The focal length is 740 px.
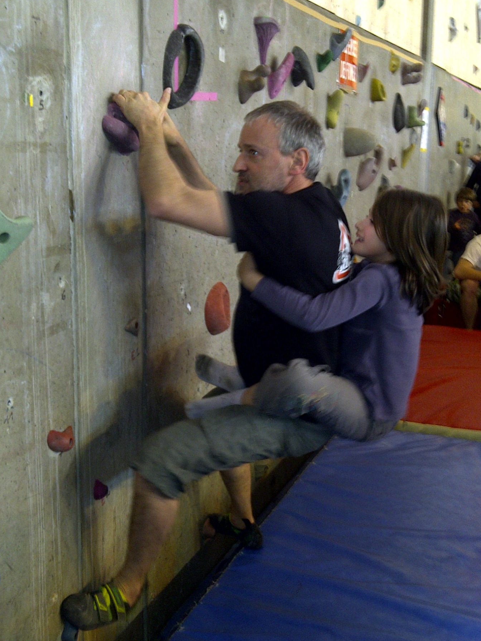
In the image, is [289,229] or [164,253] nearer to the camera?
[289,229]

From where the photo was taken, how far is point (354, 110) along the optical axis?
12.8 feet

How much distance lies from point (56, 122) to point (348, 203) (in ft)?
8.48

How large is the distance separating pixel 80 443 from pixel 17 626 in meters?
0.42

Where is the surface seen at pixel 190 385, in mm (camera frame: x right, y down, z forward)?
(-161, 209, 2367)

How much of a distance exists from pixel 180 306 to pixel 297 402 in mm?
644

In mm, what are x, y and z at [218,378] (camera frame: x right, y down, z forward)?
(-63, 164, 2093)

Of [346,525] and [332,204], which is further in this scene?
[346,525]

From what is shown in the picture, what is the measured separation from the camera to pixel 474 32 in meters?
7.34

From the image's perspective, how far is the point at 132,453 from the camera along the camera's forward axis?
203cm

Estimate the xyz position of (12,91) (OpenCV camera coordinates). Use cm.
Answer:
(-44, -44, 142)

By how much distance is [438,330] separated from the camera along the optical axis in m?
4.62

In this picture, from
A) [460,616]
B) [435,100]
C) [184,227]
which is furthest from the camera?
[435,100]

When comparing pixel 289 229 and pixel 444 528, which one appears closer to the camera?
pixel 289 229

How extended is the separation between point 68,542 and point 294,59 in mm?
1983

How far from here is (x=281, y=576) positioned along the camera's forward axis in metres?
2.05

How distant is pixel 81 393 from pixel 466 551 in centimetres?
124

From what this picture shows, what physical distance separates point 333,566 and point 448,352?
2.30m

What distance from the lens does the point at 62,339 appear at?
1652 millimetres

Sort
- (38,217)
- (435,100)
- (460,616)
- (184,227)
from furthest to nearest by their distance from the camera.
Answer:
(435,100), (184,227), (460,616), (38,217)

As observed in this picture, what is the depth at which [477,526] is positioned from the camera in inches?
92.6

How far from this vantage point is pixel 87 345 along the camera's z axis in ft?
5.77

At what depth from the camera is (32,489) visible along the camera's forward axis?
1.59m
